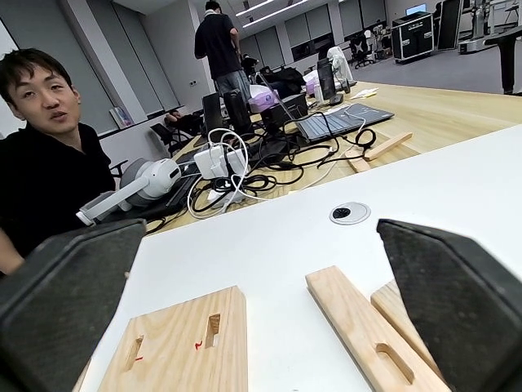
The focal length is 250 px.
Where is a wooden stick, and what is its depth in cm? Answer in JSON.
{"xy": [390, 363], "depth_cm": 17.6}
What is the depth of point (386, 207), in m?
0.349
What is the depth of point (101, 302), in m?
0.069
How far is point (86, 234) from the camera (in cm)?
6.7
